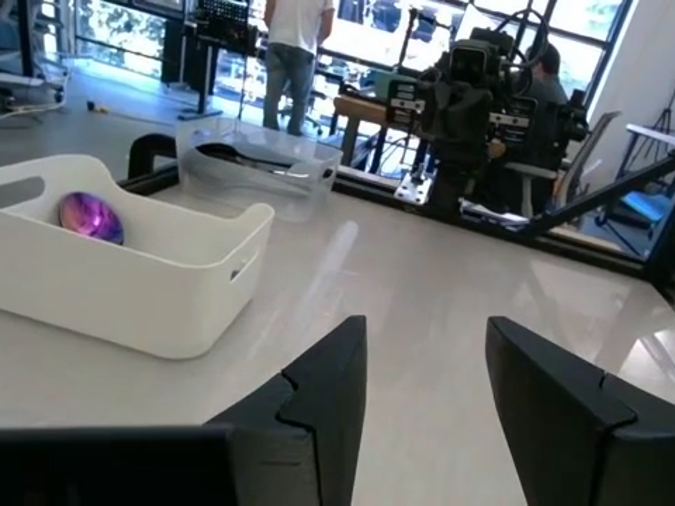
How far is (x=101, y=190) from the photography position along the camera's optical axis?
0.428 m

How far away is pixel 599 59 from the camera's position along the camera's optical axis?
3.336m

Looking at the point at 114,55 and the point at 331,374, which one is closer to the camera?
the point at 331,374

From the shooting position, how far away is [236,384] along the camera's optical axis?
0.328 metres

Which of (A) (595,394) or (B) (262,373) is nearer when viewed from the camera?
(A) (595,394)

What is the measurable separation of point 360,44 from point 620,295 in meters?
3.219

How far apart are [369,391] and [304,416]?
0.298 m

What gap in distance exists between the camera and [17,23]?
3.711m

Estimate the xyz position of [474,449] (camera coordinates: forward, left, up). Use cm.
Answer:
(31.0, -9.7, -13.8)

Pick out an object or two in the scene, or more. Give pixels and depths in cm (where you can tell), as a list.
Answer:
- white bin (101, 287): 30.7 cm
- clear bin (256, 158)

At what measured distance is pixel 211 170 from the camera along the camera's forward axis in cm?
61.2

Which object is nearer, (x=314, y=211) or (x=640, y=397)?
(x=640, y=397)

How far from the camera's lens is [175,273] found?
0.974ft

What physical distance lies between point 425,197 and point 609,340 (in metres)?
0.359

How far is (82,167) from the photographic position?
0.422 meters

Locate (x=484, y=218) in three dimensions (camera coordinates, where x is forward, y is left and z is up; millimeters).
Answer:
(725, -241, 56)

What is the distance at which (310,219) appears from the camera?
642mm

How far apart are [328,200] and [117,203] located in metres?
0.360
